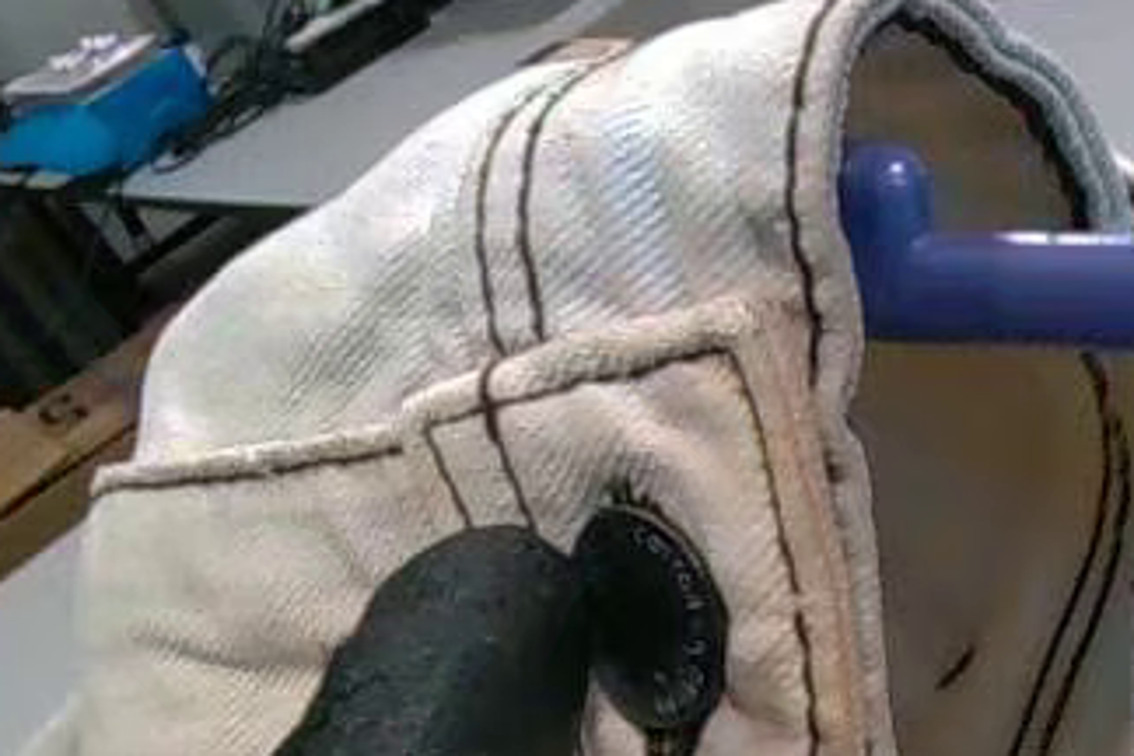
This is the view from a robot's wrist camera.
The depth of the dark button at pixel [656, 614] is 0.10 meters.
